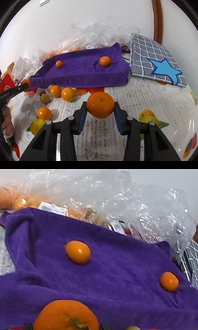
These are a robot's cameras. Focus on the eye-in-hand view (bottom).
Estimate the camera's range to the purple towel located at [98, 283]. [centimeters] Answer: 26 centimeters
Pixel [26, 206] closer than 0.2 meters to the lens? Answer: no
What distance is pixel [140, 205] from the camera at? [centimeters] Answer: 48 centimeters
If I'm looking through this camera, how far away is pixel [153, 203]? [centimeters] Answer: 46 centimeters
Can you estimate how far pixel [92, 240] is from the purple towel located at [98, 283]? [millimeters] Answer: 125 millimeters
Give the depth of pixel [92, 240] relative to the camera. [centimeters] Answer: 36 centimeters
